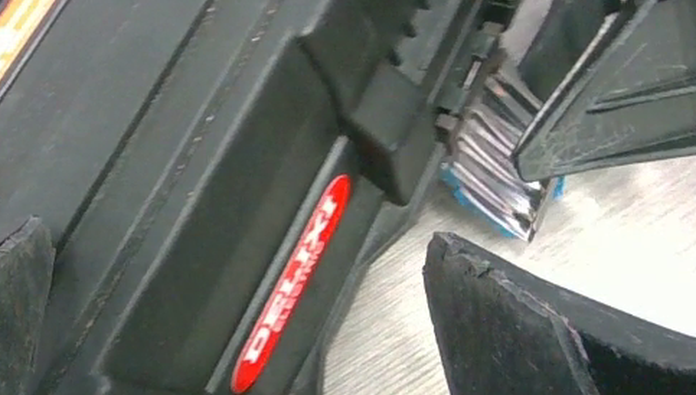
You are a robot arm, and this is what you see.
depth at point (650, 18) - 246 mm
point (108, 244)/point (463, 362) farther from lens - Point (108, 244)
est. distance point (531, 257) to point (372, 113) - 170 mm
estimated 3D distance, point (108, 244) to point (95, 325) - 20 mm
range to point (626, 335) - 92 mm
